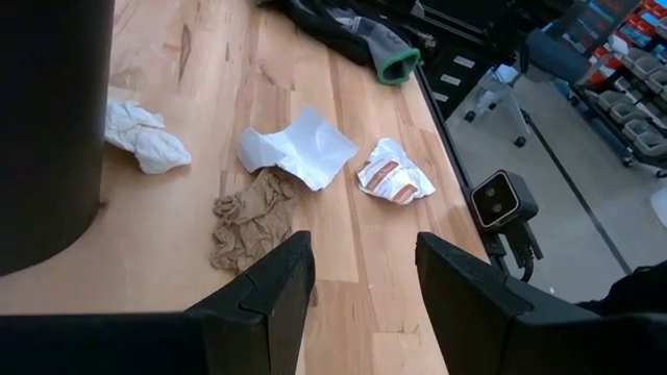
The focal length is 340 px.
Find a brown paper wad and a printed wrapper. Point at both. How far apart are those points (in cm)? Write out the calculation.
Brown paper wad: at (245, 218), depth ~ 23.5 cm
Printed wrapper: at (394, 174), depth ~ 31.1 cm
Gap in the image plane ~ 12.1 cm
Depth gap = 31.1 - 23.5 = 7.6 cm
Total distance = sqrt(gap in the image plane**2 + depth gap**2) = sqrt(12.1**2 + 7.6**2) = 14.3 cm
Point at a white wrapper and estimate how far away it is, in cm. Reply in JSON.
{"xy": [297, 146], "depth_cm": 29.3}
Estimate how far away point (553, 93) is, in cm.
340.7
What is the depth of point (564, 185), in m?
2.226
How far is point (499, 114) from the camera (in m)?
2.535
